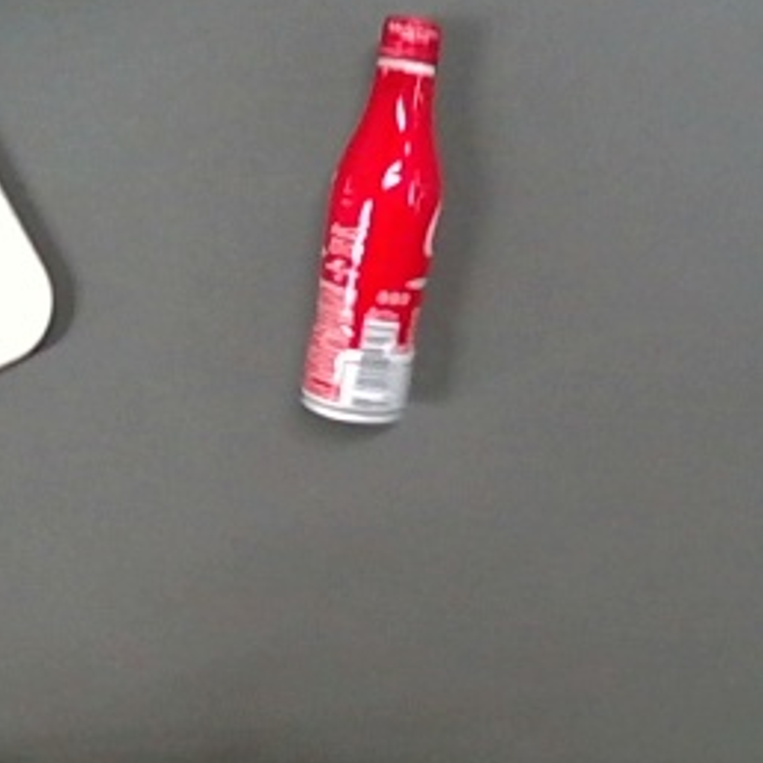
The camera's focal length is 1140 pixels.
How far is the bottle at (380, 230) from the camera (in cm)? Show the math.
Real span ≈ 18.4 cm
Edge pixels: (350, 422), (413, 19)
Apparent span = √((413 − 350)² + (422 − 19)²) = 408 px
Depth = focal length × real span / apparent span = 1140 × 18.4 / 408 = 51.4 cm
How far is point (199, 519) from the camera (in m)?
0.599
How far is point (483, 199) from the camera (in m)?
0.558
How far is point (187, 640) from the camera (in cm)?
61.9
